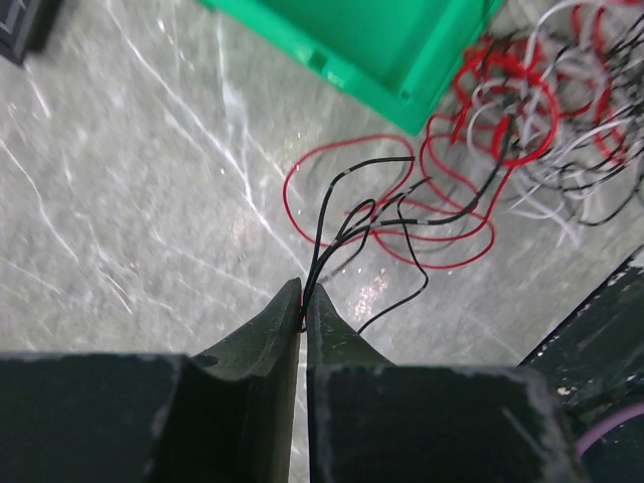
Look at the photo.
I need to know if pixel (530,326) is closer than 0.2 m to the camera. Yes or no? No
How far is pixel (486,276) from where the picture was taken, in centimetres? 25.9 cm
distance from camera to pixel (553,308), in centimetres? 25.9 cm
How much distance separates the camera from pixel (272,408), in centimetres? 6.0 cm
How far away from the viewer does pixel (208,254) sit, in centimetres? 27.9 cm
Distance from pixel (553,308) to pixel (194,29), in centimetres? 29.1 cm
